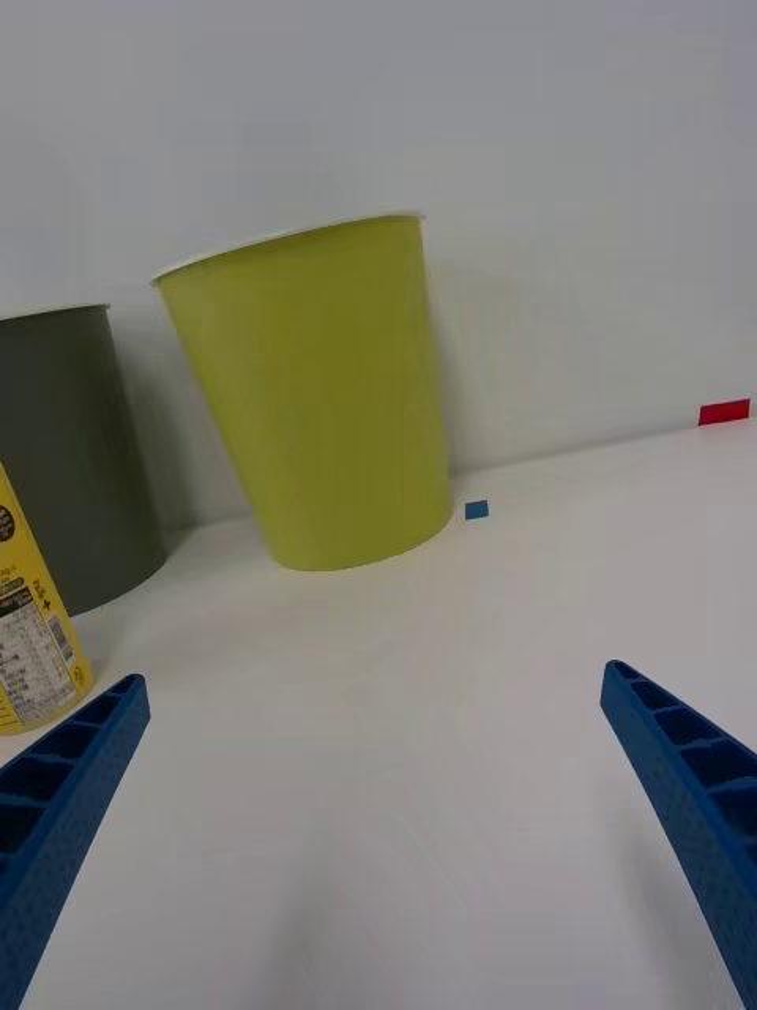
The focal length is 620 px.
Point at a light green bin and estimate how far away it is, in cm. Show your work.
Pixel: (325, 411)
Opposite edges: (284, 236), (354, 568)
Size in pixels = √((354 - 284)² + (568 - 236)²) = 339 px
Real size ≈ 23.1 cm
Depth = focal length × real size / size in pixels = 620 × 23.1 / 339 = 42.2 cm
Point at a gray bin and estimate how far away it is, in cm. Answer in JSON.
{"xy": [71, 450], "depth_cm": 47.2}
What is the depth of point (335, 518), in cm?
44.9
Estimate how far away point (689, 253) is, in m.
0.524
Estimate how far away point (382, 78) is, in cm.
49.1
